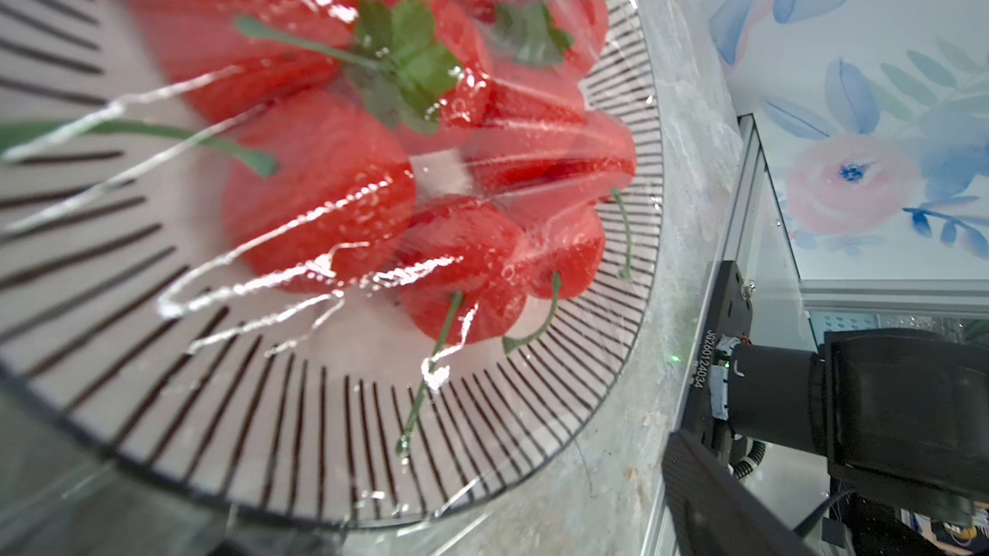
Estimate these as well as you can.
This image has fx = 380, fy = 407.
**After a vertical flip of this frame, where would the black base plate at pixel <703, 359> appear: right or left?**
Right

**To get the black base plate at pixel <703, 359> more centred, should the arm rotate the camera a bit left?**
No

**Hit the strawberries at pixel <331, 192> sideways toward the nearest side edge of the frame. Which way is that, right or left?**
Left

